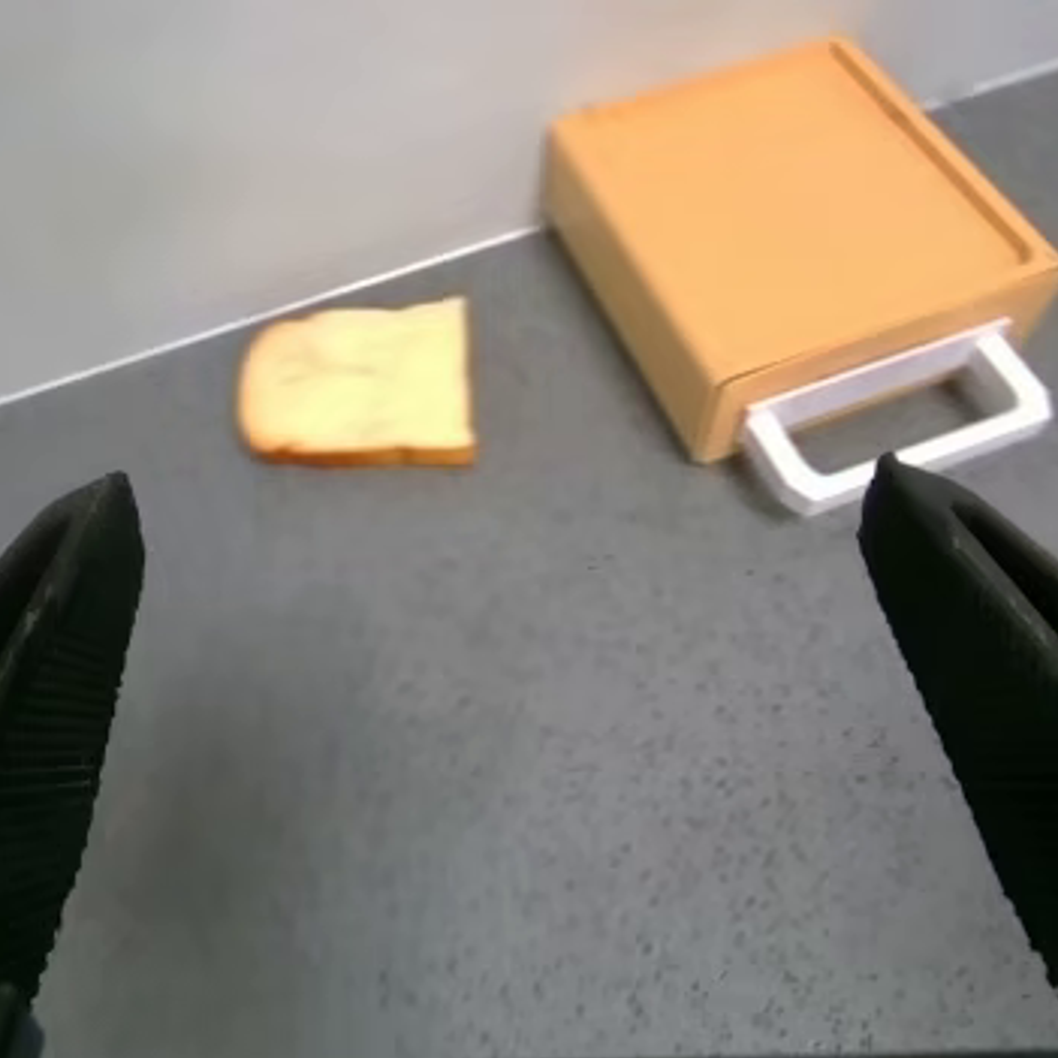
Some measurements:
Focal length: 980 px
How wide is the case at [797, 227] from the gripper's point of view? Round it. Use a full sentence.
From the image, the width of the case at [797, 227] is estimated at 8 inches.
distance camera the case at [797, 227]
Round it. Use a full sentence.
From the viewpoint of this photo, the case at [797, 227] is 20 inches away.
